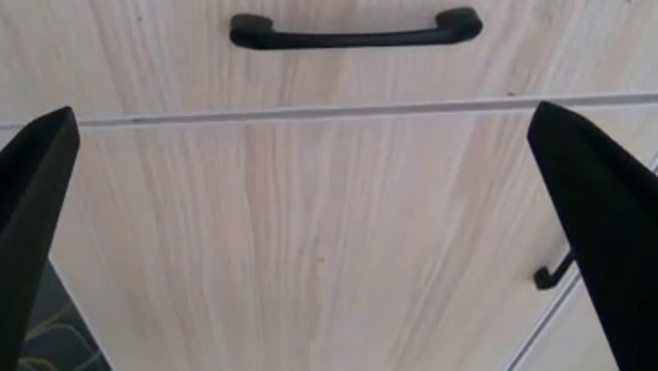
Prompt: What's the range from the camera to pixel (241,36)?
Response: 0.326 m.

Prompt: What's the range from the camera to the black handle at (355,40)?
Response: 0.330 m.

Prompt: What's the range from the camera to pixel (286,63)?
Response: 0.361 m.

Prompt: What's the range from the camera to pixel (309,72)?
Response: 0.370 m.

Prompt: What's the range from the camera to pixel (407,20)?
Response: 0.347 m.

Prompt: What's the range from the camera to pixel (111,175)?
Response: 0.424 m.

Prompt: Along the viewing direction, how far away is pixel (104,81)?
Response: 0.355 m.

